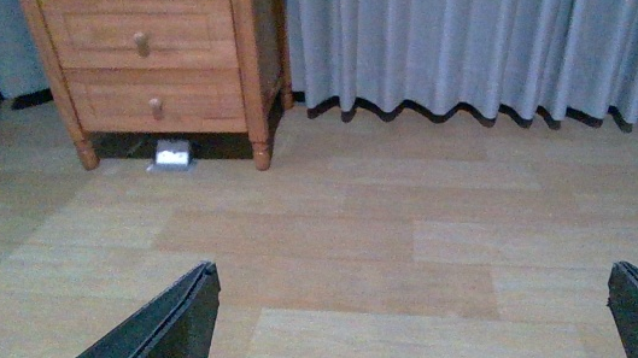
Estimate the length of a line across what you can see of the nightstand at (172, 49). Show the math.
Actual size ≈ 54.4 cm
Edges: (42, 56), (286, 44)
Apparent size = √((286 - 42)² + (56 - 44)²) = 244 px
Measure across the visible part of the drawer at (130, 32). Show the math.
Actual size ≈ 36.7 cm
Edges: (50, 32), (233, 32)
Apparent size = 233 - 50 = 183 px
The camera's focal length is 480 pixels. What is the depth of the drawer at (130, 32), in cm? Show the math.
Depth = focal length × actual size / apparent size = 480 × 36.7 / 183 = 96.3 cm
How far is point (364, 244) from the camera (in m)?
0.939
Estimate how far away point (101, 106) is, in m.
1.031
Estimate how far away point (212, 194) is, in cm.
108.1
